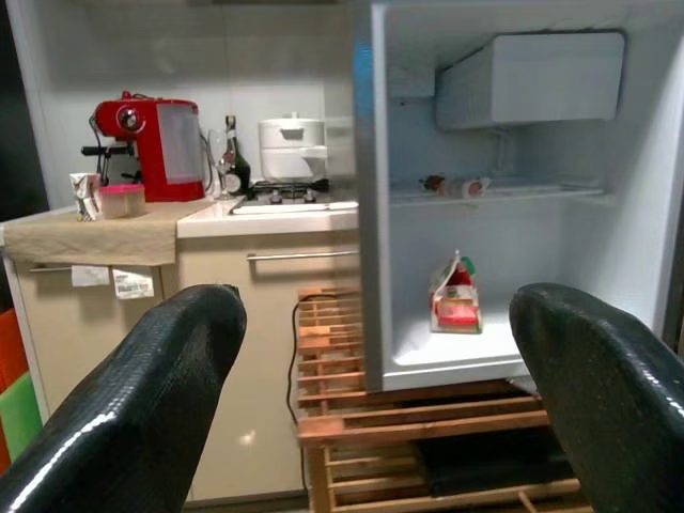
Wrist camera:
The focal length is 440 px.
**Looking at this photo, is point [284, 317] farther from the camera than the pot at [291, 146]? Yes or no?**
no

